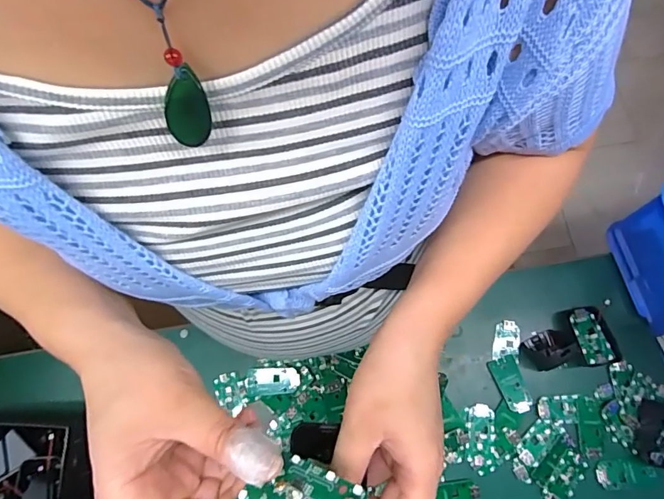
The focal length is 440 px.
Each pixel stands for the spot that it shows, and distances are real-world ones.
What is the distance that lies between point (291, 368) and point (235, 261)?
32.5cm

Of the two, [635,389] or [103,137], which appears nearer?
[103,137]

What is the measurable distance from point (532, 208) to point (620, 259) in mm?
336

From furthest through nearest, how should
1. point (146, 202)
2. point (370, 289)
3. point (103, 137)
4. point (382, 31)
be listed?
point (370, 289) > point (146, 202) > point (103, 137) > point (382, 31)

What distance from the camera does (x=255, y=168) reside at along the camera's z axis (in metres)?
0.20

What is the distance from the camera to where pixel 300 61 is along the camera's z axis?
16.3 cm

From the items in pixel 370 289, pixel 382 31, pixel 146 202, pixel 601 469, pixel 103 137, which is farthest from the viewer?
pixel 601 469

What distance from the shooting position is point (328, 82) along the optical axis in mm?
172

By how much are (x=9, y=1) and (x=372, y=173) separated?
0.461 ft

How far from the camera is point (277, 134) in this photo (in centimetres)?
18.8

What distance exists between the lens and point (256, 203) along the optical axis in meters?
0.20

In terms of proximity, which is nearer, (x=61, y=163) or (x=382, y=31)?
(x=382, y=31)

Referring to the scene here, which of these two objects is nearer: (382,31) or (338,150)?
(382,31)

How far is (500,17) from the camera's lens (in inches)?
6.31

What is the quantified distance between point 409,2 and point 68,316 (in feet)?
0.76

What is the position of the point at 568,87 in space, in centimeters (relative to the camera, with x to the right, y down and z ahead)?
(12.4, -8.5, 21.6)

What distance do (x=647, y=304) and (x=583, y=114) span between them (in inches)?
14.79

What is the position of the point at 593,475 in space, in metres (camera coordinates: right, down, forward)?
(0.299, 0.258, 0.477)

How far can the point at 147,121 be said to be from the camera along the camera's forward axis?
18.1 cm

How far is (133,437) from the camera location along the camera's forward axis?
205 millimetres

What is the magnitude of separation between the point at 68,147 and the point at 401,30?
5.59 inches

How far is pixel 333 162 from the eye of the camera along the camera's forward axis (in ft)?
0.66

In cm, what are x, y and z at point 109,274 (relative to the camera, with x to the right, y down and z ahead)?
(-11.9, 1.4, 24.7)
